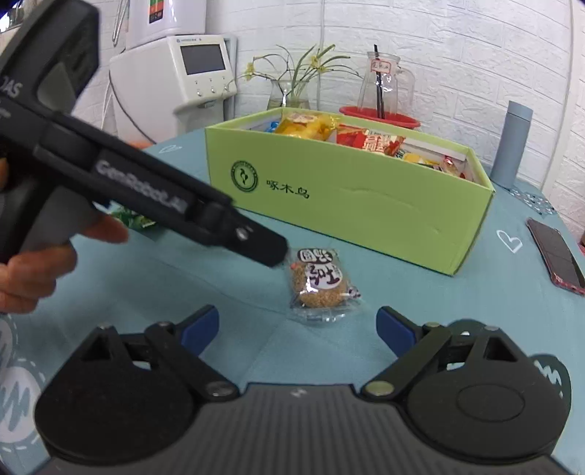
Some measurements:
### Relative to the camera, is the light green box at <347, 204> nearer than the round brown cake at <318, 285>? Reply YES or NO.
NO

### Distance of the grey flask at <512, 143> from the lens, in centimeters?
39.4cm

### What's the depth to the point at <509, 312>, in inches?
7.3in

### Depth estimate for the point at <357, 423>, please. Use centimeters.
4.6cm

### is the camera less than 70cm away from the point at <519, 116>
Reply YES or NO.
YES

